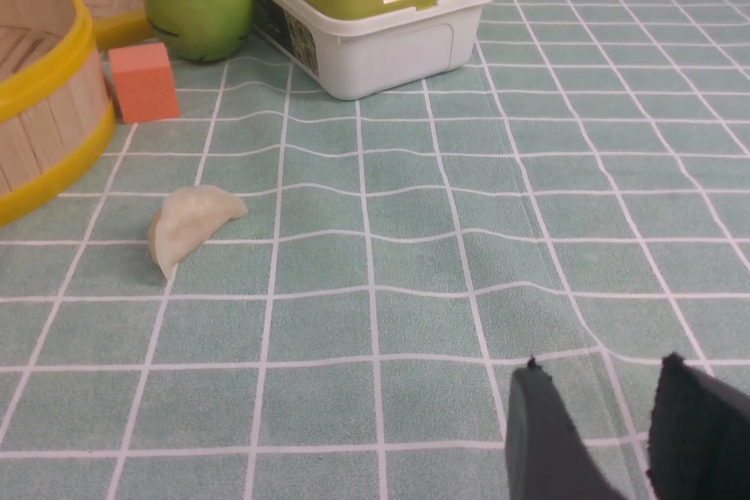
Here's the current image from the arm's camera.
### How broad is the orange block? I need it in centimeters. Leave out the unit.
3.5

